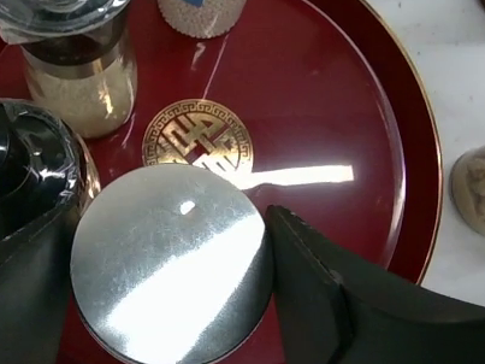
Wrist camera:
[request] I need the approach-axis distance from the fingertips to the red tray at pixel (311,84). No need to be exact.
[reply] About 16 cm
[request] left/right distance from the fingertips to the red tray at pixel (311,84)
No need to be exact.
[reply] Right by 9 cm
